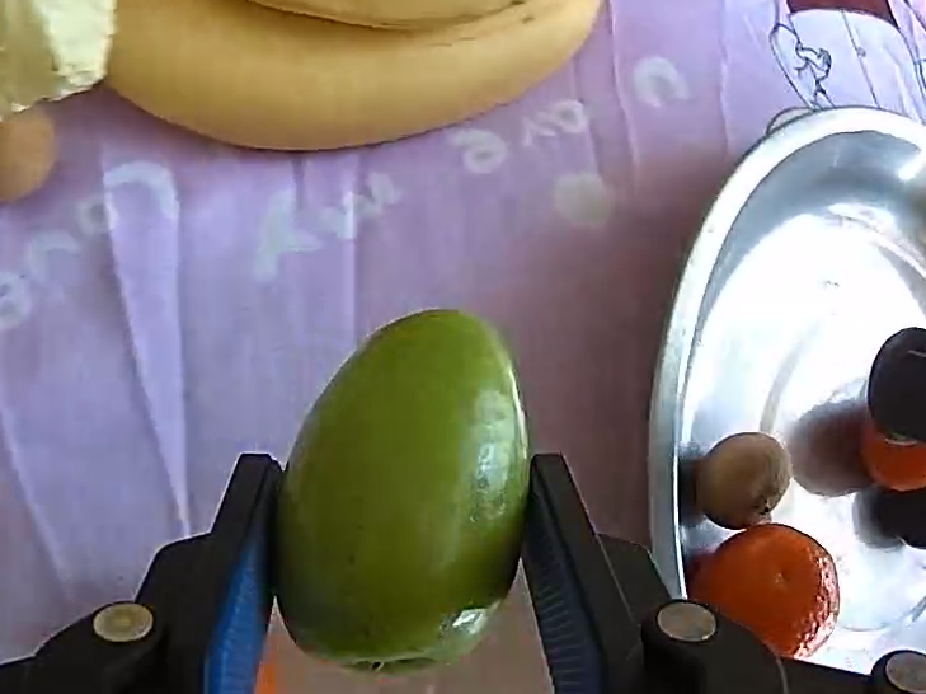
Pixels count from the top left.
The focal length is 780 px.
[INFO] straight-line distance the small tan round fruit at <747, 473> to the green fruit at <400, 507> (centimeters): 12.8
[INFO] gripper opening for the green fruit at <400, 507> (centimeters): 3.5
[INFO] depth reading for the small tan round fruit at <747, 473> (centimeters): 18.7
[INFO] depth at the green fruit at <400, 507> (centimeters): 10.2
